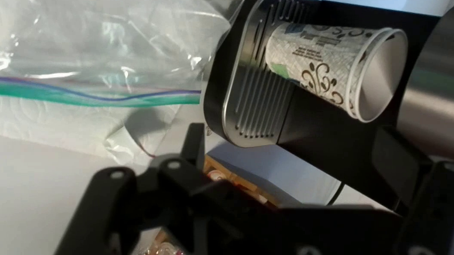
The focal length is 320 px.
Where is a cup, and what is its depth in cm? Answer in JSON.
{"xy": [340, 61], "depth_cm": 28.0}
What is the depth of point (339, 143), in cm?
37.2
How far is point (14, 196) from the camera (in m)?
0.270
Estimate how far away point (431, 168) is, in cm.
11.9
